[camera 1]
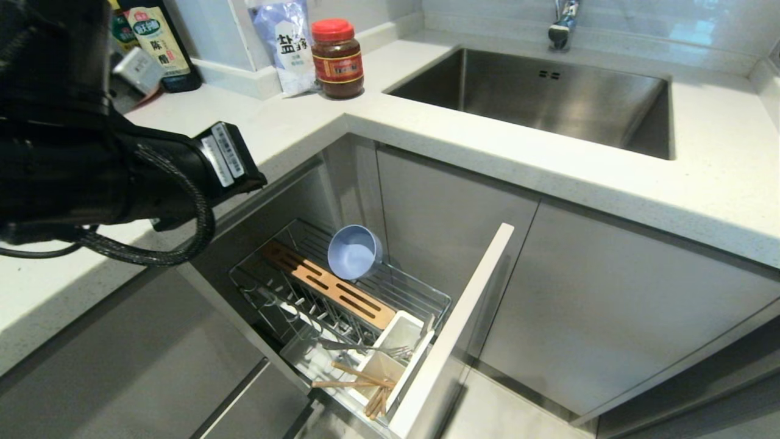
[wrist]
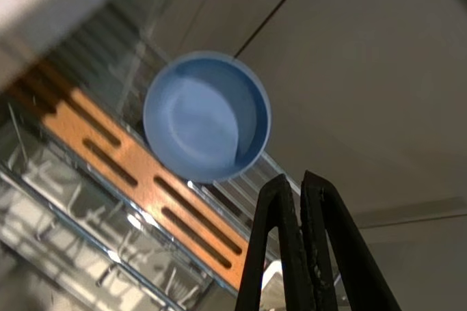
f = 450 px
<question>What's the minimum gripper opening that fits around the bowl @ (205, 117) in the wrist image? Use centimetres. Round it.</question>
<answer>I'd estimate 12 cm.</answer>
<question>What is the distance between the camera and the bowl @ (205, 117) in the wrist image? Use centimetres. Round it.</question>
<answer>Around 44 cm.</answer>
